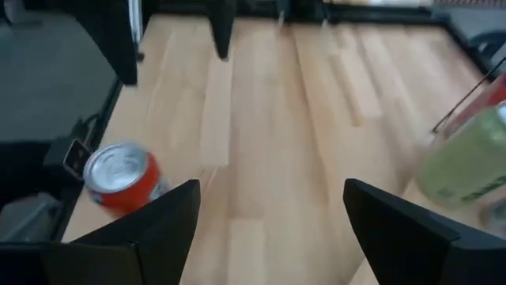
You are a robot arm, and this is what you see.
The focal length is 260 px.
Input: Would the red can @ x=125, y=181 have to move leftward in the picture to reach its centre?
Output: no
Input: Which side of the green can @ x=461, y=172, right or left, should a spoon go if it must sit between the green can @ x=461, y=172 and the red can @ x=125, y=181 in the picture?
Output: left
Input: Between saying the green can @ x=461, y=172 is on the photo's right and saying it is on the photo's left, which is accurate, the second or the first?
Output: the first
